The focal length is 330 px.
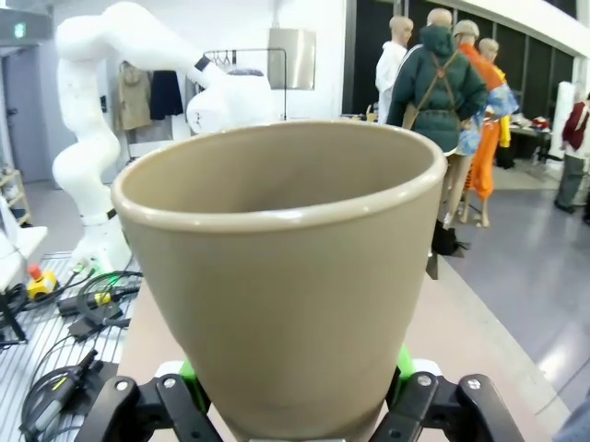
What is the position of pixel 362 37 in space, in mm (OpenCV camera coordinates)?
(826, -2438, 3610)

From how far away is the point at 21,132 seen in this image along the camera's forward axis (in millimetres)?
3416

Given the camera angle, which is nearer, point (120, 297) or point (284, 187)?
point (284, 187)

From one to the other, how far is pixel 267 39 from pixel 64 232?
10.143ft

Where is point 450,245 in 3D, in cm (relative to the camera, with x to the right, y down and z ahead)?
(114.4, 8.7, 231.1)

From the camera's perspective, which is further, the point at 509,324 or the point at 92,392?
the point at 509,324

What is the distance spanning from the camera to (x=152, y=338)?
0.503m

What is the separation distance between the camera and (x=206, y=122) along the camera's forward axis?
53.6cm

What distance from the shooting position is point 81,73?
2.041ft

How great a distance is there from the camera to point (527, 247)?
2381 millimetres

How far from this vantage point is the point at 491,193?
3.382 m

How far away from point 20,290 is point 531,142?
5999 mm

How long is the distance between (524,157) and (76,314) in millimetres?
5837

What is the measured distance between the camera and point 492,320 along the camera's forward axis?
167.9cm

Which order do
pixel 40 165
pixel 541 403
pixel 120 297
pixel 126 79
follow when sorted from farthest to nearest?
1. pixel 40 165
2. pixel 126 79
3. pixel 541 403
4. pixel 120 297

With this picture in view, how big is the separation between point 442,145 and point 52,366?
200.8 centimetres

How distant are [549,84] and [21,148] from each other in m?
8.426

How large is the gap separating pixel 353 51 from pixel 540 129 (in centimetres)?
312.4

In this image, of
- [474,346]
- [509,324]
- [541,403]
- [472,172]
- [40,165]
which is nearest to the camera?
[474,346]

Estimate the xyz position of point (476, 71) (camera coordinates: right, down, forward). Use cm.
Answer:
(106.8, -96.4, 162.5)

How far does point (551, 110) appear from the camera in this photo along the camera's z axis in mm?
4378

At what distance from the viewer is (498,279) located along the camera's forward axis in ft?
6.659

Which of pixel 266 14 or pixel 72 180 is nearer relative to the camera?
pixel 72 180
